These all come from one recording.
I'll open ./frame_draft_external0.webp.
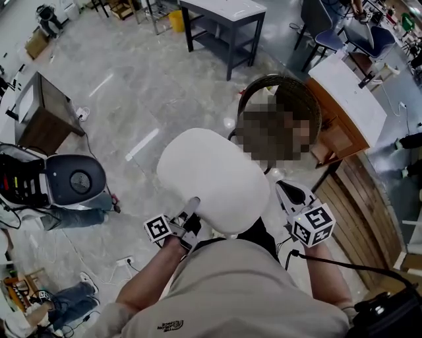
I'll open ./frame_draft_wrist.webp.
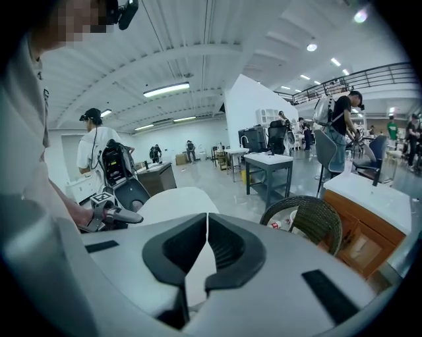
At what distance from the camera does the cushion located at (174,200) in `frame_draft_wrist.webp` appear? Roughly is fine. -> Depth: 0.3 metres.
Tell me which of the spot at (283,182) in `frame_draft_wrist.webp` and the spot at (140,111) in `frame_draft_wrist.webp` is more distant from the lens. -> The spot at (140,111) in `frame_draft_wrist.webp` sits farther back.
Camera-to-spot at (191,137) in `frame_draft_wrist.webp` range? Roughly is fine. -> Around 4.9 metres.
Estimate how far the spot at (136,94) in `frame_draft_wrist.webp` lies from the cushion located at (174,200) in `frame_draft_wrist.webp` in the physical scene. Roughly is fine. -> About 3.5 metres apart.
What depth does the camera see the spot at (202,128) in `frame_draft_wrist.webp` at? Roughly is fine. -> Around 4.9 metres.
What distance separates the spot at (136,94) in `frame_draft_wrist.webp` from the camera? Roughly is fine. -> I'd estimate 2.1 metres.
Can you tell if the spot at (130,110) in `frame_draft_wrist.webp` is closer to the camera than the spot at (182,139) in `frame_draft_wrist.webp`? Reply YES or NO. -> YES
